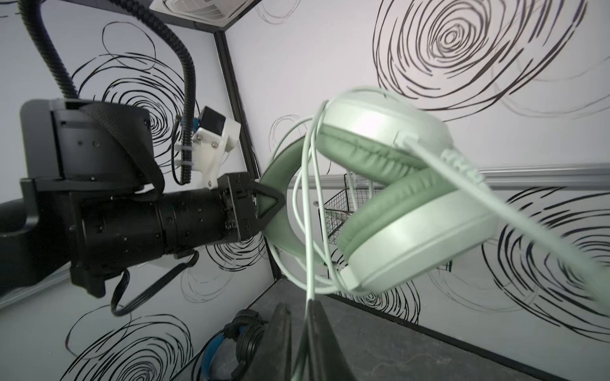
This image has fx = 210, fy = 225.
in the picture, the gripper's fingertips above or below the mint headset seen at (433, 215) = below
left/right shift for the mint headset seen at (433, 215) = 7.5 centimeters to the right
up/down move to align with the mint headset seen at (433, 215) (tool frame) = 2.4 centimeters up
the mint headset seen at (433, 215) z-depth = 11.6 centimeters
